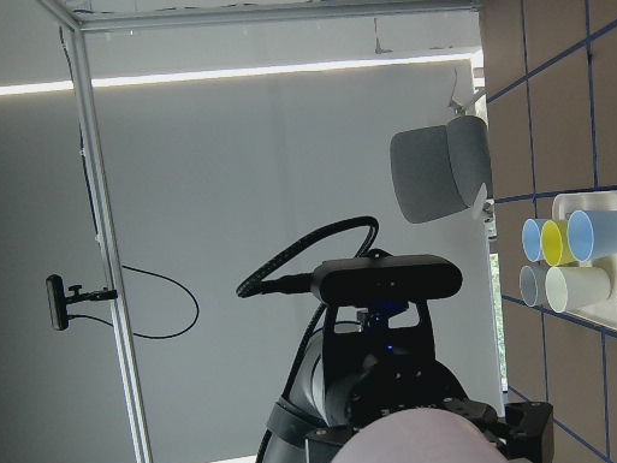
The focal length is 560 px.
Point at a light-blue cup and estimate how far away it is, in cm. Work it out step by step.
Position in the image: (597, 233)
Edge pixels: (605, 211), (605, 255)
Size in pixels = 255 - 211 = 44 px
Physical size ≈ 6.5 cm
Depth = focal length · physical size / size in pixels = 560 · 6.5 / 44 = 82.7 cm
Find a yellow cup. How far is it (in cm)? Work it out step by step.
Position in the image: (557, 253)
Edge pixels: (551, 220), (561, 264)
Size in pixels = √((561 - 551)² + (264 - 220)²) = 45 px
Physical size ≈ 7.5 cm
Depth = focal length · physical size / size in pixels = 560 · 7.5 / 45 = 93.3 cm
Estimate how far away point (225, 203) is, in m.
2.080
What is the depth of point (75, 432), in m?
2.415
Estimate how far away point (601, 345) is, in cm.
96.7
